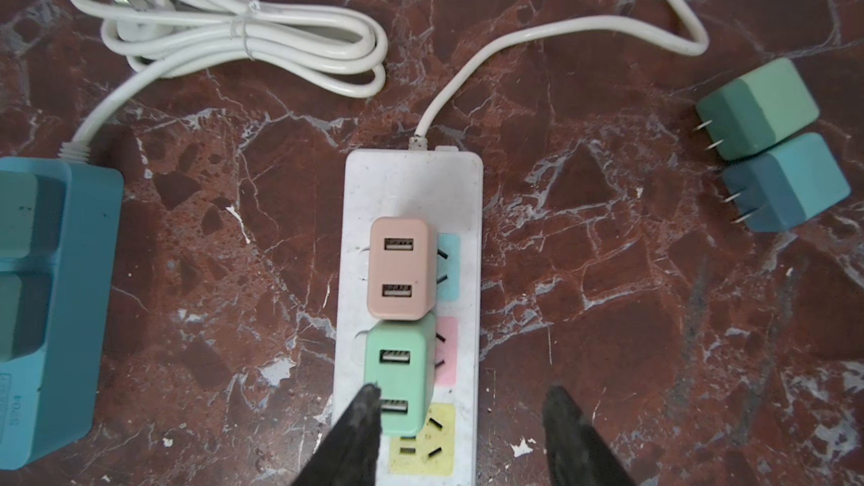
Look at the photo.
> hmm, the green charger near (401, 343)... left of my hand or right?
left
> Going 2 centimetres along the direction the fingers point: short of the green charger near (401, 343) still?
Yes
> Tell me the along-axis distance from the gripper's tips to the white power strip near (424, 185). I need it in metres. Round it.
0.12
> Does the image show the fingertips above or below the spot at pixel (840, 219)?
Below
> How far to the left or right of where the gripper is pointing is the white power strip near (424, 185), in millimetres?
left: 16
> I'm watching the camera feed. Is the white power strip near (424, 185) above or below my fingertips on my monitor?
Above
